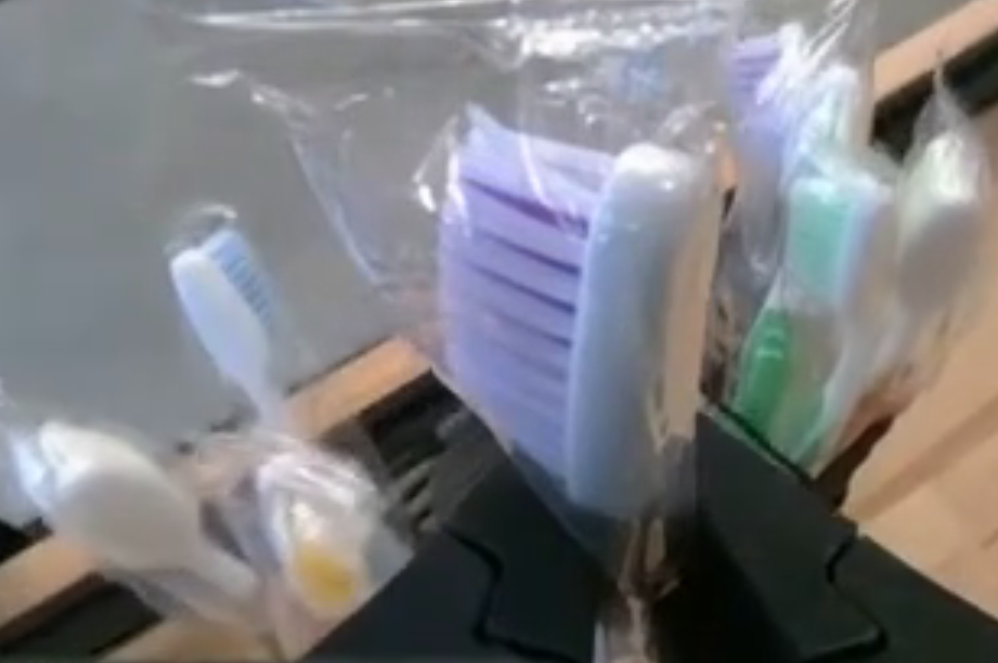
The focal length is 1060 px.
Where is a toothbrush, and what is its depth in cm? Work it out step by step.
Pixel: (219, 271)
Edges: (208, 352), (281, 316)
Size in the image = √((281 − 208)² + (352 − 316)²) = 81 px
Physical size ≈ 1.6 cm
Distance from the camera = focal length × physical size / size in the image = 1060 × 1.6 / 81 = 20.9 cm
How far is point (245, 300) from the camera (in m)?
0.205
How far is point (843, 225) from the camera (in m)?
0.162
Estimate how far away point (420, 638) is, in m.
0.061
